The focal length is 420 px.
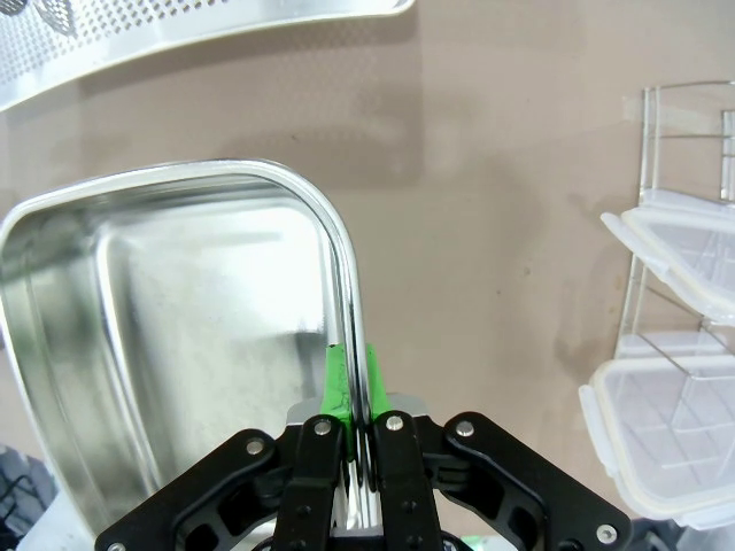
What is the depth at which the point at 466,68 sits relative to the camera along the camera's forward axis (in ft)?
0.855

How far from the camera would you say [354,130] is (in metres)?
0.280

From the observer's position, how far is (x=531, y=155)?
0.270 meters

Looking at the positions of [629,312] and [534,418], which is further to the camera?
[534,418]

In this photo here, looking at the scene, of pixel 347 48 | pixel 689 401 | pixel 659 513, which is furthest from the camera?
pixel 689 401

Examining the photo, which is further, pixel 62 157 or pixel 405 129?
pixel 62 157

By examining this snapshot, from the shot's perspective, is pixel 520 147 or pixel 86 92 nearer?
pixel 520 147

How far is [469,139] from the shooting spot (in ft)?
0.894

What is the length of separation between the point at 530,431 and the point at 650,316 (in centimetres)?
13.8

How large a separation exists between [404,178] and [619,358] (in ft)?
0.733

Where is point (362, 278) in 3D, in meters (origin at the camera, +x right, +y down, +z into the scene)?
(-0.007, -0.003, 0.303)

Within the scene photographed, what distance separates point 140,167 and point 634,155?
0.394m

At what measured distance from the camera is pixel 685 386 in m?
0.290

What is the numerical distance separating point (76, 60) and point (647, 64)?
506mm

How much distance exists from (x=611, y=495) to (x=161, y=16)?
1.992 ft

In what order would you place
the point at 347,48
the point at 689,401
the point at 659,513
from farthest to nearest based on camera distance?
the point at 689,401 → the point at 347,48 → the point at 659,513

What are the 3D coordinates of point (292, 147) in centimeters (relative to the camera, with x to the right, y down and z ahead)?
(-5.8, -9.8, 28.7)

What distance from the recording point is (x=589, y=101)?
0.254 metres

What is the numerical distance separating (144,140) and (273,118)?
0.400 feet

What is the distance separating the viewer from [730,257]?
26.2 centimetres

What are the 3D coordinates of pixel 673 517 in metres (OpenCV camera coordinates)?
(0.176, 0.137, 0.170)

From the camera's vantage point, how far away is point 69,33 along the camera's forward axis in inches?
11.27

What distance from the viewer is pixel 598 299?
0.940ft
